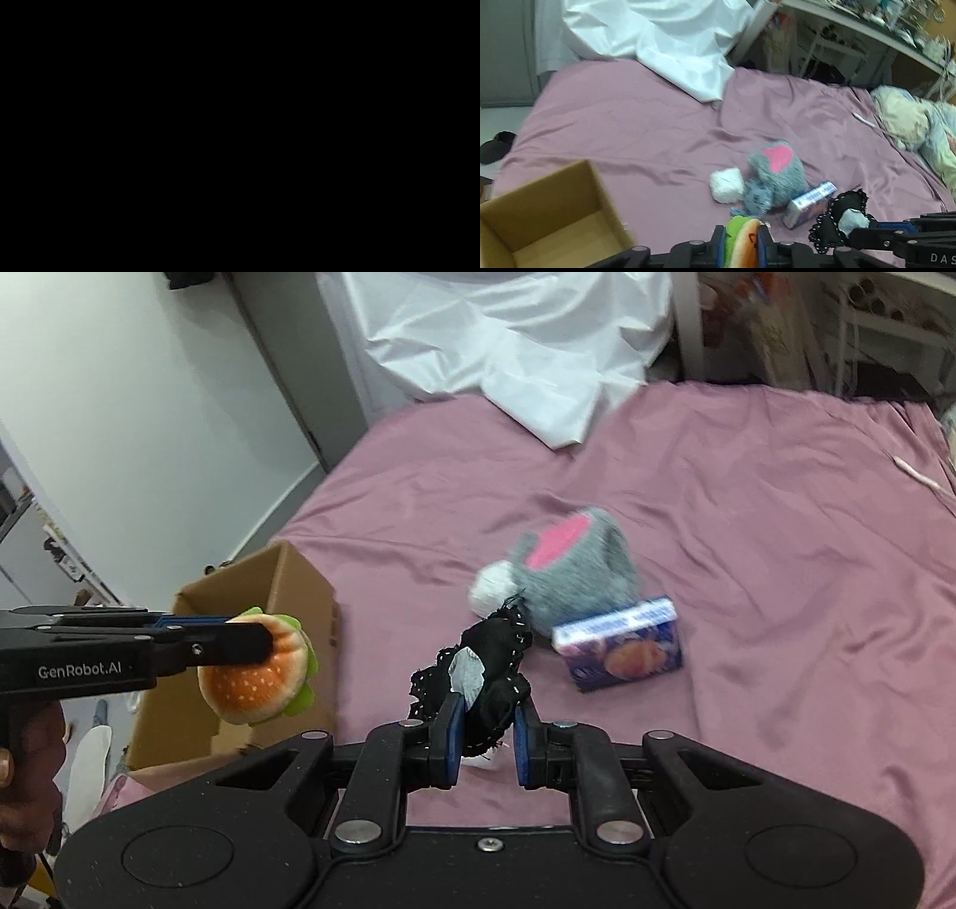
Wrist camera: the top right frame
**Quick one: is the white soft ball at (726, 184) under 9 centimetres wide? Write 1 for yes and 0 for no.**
1

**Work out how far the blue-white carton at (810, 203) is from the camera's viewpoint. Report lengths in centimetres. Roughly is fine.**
32 centimetres

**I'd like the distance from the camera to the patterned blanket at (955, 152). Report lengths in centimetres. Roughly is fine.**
57 centimetres

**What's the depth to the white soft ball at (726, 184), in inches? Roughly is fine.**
13 inches

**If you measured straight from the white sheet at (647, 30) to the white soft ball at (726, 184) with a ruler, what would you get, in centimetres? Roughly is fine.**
50 centimetres

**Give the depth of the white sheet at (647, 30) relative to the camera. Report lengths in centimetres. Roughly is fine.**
58 centimetres

